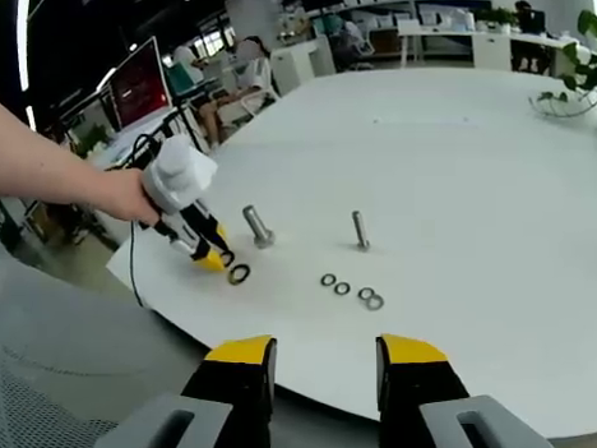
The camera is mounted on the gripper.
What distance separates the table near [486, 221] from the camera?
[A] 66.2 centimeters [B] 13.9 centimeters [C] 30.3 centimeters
C
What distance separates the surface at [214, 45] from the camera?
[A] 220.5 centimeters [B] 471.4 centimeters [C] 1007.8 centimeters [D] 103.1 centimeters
B
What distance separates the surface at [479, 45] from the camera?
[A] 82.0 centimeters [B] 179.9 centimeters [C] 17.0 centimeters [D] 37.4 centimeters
B
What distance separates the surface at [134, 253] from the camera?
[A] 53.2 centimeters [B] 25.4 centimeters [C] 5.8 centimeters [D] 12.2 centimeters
A
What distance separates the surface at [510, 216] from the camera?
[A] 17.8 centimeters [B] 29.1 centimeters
B
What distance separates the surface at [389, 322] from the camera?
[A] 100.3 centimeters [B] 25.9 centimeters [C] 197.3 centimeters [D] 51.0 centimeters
B
